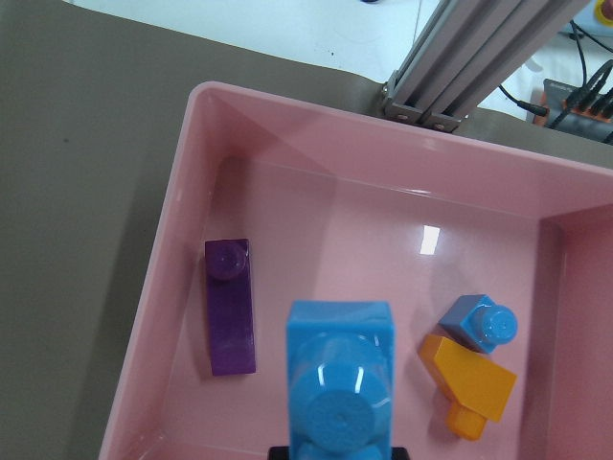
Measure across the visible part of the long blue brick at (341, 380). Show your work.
Real span ≈ 3.3 cm
Edge pixels: (287, 380), (394, 380)
Span in the image = 394 - 287 = 107 px
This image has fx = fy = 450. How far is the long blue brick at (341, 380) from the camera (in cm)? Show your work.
Depth = focal length × real span / span in the image = 450 × 3.3 / 107 = 13.9 cm
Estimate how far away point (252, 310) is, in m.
0.316
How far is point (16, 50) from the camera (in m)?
0.363
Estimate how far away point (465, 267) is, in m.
0.372
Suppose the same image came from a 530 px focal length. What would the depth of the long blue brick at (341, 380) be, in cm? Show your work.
Depth = focal length × real span / span in the image = 530 × 3.3 / 107 = 16.3 cm
